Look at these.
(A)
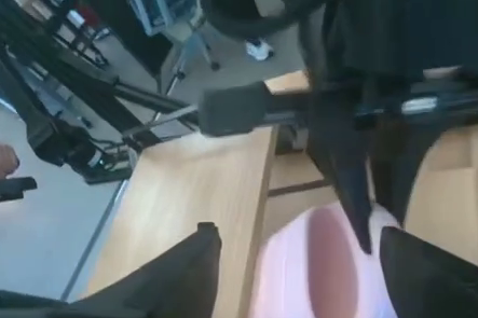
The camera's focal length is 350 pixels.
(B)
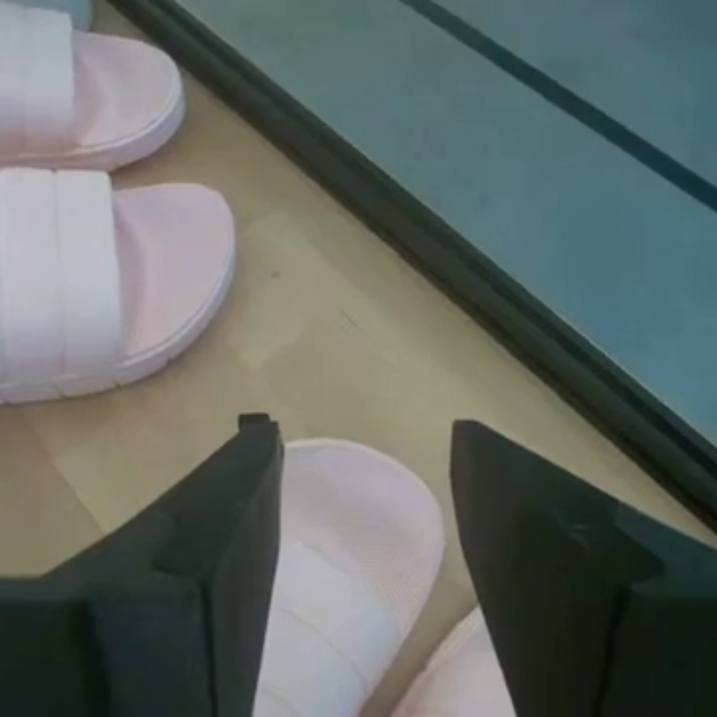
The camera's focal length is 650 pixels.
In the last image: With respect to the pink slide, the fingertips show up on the right side of the frame.
